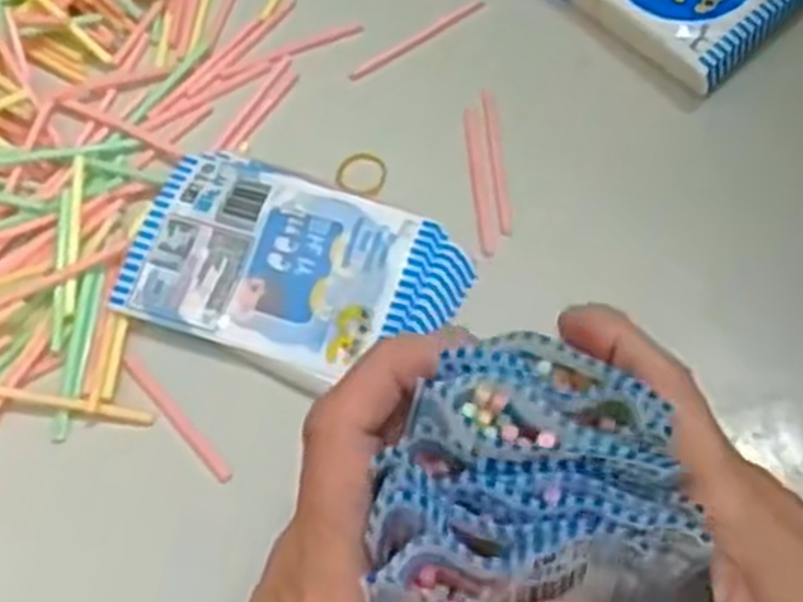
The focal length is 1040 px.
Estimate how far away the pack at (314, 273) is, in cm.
38.3
